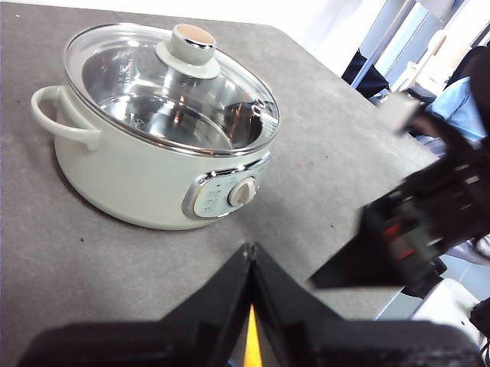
> Which sideways direction should the gripper take to stay clear of the pot at (138, 172)?
right
> In this photo, which way must the pale green knob travel vertically to reach the pot at (138, 172): up or down?
down
> Does moving the gripper forward 50 cm result in the fingertips stopping short of the pot at (138, 172)?
no
> Does the gripper move away from the pale green knob when it travels right?
yes
